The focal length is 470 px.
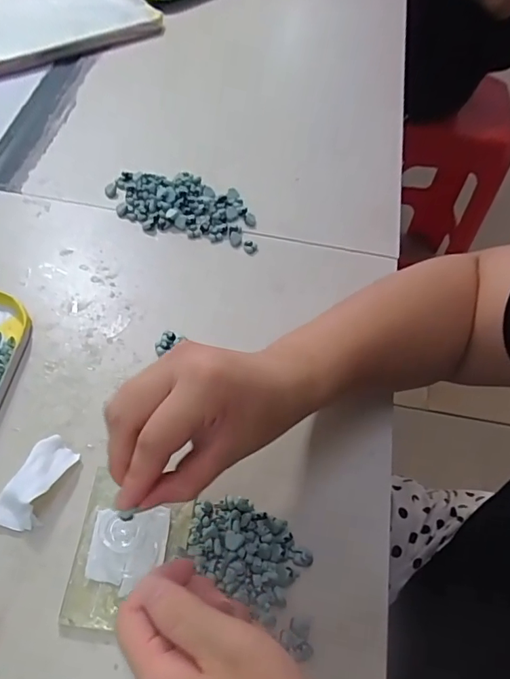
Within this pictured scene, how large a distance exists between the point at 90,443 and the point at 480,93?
53.45 inches

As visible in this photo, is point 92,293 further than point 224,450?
Yes

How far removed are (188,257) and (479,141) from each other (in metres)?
1.115

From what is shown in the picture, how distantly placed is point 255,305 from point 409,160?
1069 mm

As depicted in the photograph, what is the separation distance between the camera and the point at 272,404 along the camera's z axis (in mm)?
247

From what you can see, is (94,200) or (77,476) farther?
(94,200)

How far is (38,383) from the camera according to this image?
346 mm

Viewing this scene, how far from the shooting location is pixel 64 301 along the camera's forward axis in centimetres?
41.1

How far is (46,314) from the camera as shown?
39.5 cm

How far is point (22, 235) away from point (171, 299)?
0.524 feet

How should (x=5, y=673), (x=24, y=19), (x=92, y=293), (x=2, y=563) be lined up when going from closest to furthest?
(x=5, y=673) → (x=2, y=563) → (x=92, y=293) → (x=24, y=19)

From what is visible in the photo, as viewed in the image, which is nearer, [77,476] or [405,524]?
[77,476]

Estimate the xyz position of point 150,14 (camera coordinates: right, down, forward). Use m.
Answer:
(-0.153, -0.405, 0.755)

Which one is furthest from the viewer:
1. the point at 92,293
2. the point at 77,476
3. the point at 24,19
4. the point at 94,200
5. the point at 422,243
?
the point at 422,243

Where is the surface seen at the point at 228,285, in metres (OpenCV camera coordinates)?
(-0.029, -0.039, 0.456)

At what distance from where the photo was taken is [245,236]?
0.497 m

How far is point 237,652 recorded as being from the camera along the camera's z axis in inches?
6.34

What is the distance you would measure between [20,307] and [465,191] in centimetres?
134.7

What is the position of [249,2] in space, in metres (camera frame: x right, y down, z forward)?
(-0.026, -0.475, 0.884)

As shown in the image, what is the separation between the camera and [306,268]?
0.484 meters

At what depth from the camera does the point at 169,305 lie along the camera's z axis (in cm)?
42.1

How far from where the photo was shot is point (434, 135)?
1363mm
